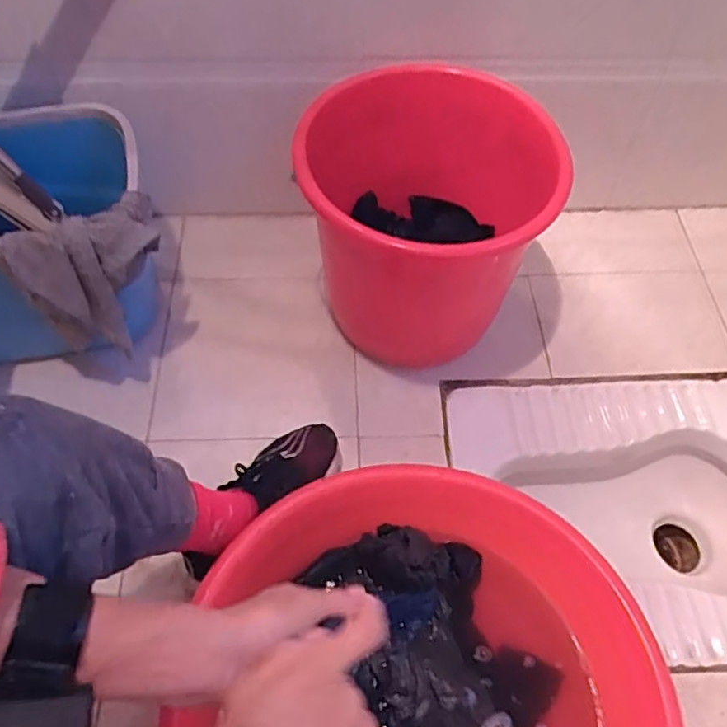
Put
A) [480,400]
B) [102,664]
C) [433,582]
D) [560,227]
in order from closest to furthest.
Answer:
1. [102,664]
2. [433,582]
3. [480,400]
4. [560,227]

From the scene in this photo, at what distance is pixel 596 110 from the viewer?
105.8 centimetres

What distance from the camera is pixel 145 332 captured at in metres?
1.065

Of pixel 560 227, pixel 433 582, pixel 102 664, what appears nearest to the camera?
pixel 102 664

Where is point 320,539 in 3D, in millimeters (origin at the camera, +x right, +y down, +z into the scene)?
(-51, 206, 737)

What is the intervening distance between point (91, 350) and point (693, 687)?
933 mm

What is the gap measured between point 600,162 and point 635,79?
15.3 cm

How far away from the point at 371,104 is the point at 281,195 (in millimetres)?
344

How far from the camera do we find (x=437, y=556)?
0.735m

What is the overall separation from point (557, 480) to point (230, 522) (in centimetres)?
56.3

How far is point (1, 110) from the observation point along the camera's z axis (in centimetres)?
92.7

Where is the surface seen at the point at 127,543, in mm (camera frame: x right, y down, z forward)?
(-193, 148, 514)

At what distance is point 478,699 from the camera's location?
0.678 meters

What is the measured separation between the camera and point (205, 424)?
93.8 cm

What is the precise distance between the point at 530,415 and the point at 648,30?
611 mm

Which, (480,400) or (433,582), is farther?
(480,400)

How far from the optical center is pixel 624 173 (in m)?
1.159

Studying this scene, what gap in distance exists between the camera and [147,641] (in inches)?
13.83

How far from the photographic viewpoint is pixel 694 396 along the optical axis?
1.003m

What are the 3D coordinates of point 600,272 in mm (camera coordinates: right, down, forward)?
(427, -164, 1135)

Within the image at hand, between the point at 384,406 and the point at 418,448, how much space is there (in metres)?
0.086

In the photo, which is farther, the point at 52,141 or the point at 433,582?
the point at 52,141

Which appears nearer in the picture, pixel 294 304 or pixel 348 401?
pixel 348 401
